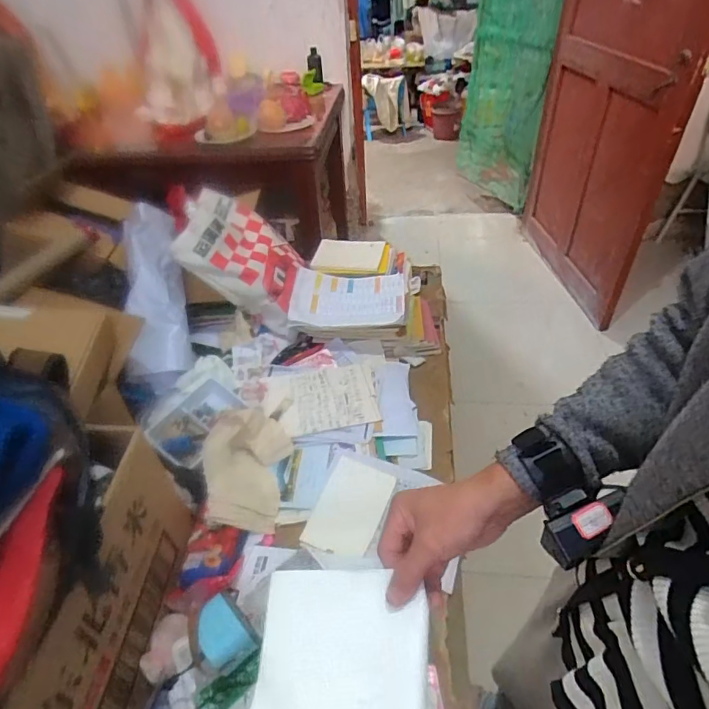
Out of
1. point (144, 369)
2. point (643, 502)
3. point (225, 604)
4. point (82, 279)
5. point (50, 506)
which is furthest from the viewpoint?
point (82, 279)

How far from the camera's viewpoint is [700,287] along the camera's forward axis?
13.01 inches

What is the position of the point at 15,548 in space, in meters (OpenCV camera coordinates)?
(-0.385, 0.221, 0.553)

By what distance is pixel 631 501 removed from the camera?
0.30 m

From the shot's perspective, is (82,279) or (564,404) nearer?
(564,404)

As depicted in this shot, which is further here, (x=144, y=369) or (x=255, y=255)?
(x=255, y=255)

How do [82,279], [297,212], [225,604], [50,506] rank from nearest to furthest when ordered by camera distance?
[50,506]
[225,604]
[82,279]
[297,212]

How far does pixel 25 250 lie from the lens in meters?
1.38

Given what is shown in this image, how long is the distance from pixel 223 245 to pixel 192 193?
28.1 cm

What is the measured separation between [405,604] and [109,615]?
0.49 metres

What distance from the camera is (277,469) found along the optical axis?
104.0cm

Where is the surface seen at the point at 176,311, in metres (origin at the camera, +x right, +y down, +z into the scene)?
(-0.476, -0.116, 1.301)

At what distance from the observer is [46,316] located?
107.8 centimetres

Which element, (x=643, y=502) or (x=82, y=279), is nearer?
(x=643, y=502)

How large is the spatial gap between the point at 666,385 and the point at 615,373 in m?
0.03

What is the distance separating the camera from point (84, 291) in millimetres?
1323

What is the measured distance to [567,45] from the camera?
2.02 metres

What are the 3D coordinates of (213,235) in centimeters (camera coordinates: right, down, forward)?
(-38.6, -32.6, 132.9)

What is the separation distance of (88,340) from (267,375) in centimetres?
42.0

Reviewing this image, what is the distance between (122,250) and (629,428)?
4.441 ft

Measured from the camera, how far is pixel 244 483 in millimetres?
987

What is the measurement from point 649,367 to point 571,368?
6.059 ft

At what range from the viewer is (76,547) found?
0.58 metres
